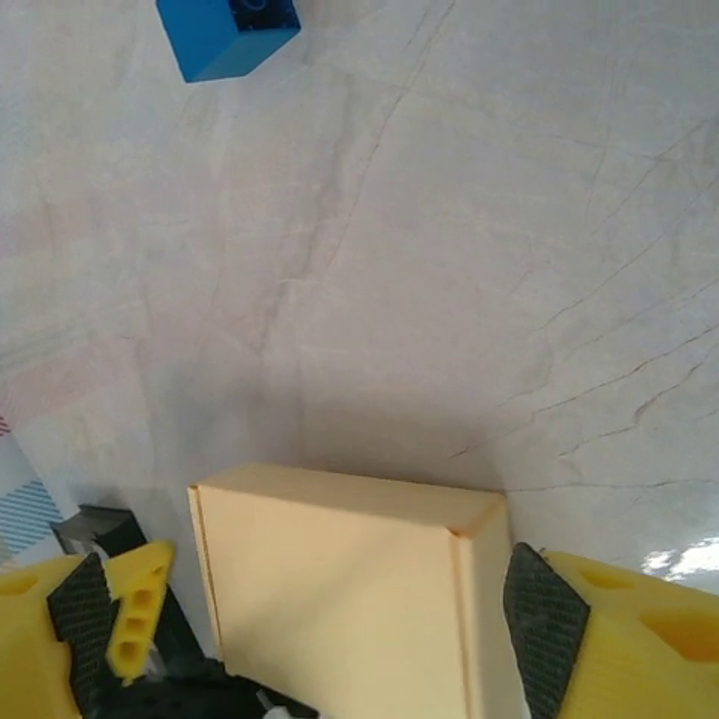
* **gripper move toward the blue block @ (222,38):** 1 inch left, 3 inches up and 7 inches forward
